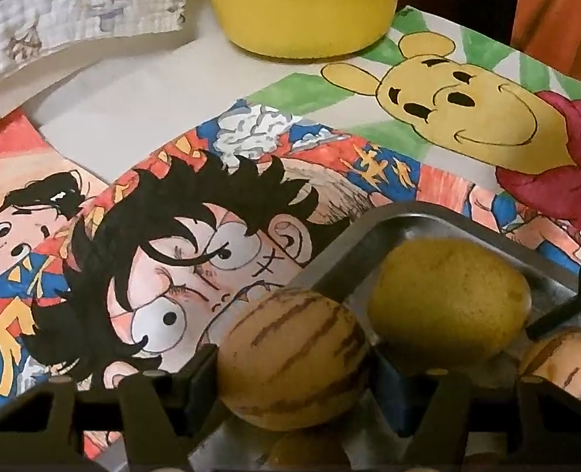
[request] Guess how far the spot at (439, 127) is from the lens. Measure in inches. Tell me briefly.
[reply] 11.9 inches from the camera.
[request] Not the pixel distance, the real one: how far is the spot at (136, 112) from the spot at (84, 96) in inches? Tell me briefly.
[reply] The distance is about 2.9 inches.
[request] Depth of the spot at (147, 246) from the viewer in inches? Tell me briefly.
[reply] The camera is 9.1 inches from the spot at (147, 246).
[request] Is the camera more than 20 inches away from the spot at (453, 95)? Return a boolean.
[reply] false
